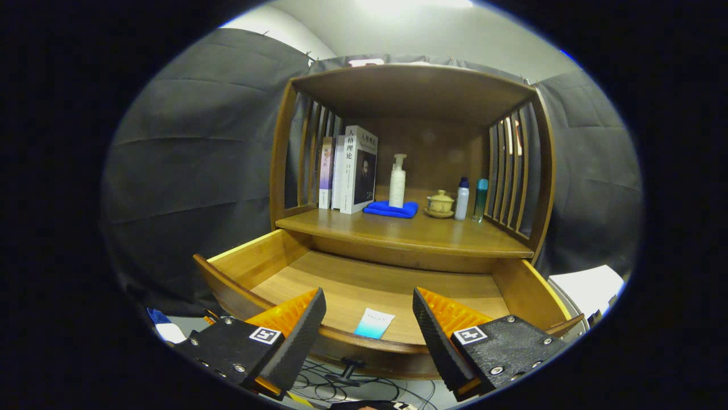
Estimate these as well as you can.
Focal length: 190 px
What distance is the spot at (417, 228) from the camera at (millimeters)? 387 mm
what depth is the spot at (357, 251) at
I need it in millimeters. 451 mm
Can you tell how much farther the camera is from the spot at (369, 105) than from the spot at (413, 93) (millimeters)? 112 mm
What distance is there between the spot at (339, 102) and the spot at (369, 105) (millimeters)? 90 mm
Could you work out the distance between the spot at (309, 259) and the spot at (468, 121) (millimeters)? 690 mm
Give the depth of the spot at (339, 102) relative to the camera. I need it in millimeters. 456 mm
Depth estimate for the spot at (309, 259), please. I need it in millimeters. 427 mm
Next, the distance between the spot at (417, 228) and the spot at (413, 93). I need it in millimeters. 381 mm
